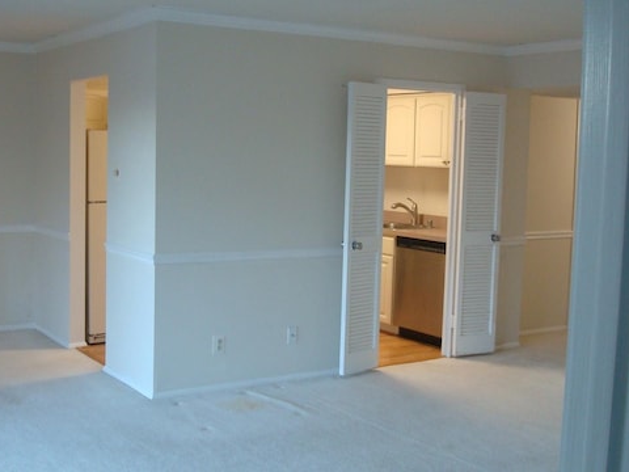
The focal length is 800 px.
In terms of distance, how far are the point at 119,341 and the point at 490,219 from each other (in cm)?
292

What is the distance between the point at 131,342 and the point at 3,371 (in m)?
1.00

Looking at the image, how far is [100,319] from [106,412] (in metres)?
1.77

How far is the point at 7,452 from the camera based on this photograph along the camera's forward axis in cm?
395

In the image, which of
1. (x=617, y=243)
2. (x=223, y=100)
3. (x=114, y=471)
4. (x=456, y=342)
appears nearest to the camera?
(x=617, y=243)

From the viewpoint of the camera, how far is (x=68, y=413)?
15.1 feet

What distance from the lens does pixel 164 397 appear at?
492 centimetres

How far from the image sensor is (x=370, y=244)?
18.5 feet

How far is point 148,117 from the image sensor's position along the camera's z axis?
4.85 m

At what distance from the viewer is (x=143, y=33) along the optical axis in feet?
16.0

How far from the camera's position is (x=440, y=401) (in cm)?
504

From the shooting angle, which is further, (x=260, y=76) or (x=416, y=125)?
(x=416, y=125)

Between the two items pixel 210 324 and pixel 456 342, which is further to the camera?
pixel 456 342

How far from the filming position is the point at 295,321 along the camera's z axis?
213 inches

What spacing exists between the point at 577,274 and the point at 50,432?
155 inches

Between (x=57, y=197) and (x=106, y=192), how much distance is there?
65 cm

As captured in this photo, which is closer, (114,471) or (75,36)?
(114,471)

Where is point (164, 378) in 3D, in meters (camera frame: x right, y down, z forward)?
(-0.93, 0.88, 4.94)

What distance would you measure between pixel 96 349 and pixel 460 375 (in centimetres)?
274

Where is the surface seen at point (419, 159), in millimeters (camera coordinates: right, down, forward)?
(878, -639, 6754)

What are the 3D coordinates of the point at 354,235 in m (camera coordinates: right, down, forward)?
(0.27, 0.00, 5.51)

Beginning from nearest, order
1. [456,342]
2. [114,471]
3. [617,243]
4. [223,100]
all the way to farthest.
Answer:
1. [617,243]
2. [114,471]
3. [223,100]
4. [456,342]

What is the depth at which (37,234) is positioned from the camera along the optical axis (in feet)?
21.9
